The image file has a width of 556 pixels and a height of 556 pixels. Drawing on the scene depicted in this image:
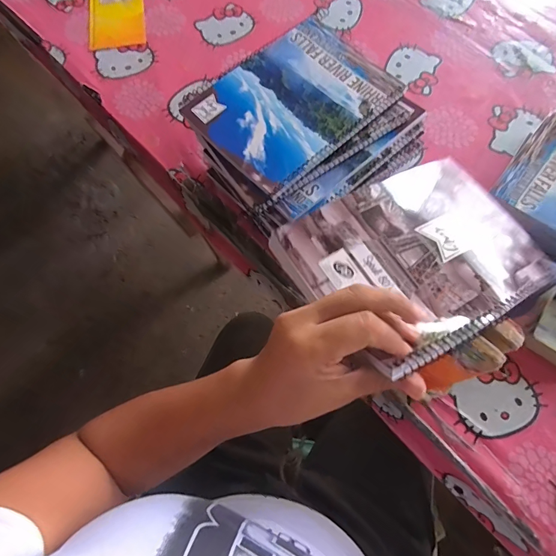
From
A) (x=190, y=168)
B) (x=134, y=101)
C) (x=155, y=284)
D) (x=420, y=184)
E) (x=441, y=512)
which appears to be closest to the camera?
(x=420, y=184)

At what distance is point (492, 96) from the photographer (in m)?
0.495

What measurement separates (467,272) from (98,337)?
1.354m

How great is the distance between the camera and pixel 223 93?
0.418 meters

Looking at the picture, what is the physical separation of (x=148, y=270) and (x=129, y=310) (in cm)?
15.7

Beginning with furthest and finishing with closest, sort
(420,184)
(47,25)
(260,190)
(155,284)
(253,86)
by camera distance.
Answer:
(155,284)
(47,25)
(253,86)
(260,190)
(420,184)

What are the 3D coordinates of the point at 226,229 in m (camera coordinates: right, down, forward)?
(-0.059, -0.056, 0.454)

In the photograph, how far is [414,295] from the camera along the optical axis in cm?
27.7

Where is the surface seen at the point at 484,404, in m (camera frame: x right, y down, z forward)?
(0.201, 0.123, 0.354)

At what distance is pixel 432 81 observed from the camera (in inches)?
20.12

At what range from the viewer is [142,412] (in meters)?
0.310

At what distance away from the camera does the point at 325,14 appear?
1.887ft

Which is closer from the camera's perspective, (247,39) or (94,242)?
(247,39)

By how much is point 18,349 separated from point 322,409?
151.3 cm

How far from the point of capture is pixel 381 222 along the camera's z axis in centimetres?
30.7

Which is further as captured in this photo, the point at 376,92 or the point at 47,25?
the point at 47,25

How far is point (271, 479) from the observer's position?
1.400 ft

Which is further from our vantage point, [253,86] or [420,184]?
[253,86]

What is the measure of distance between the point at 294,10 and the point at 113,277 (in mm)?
1087

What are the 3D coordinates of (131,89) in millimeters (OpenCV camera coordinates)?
(-197, -255, 538)

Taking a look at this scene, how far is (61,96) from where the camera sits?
4.878 ft

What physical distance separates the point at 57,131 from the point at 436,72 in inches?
60.29

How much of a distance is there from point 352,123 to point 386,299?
0.248 metres
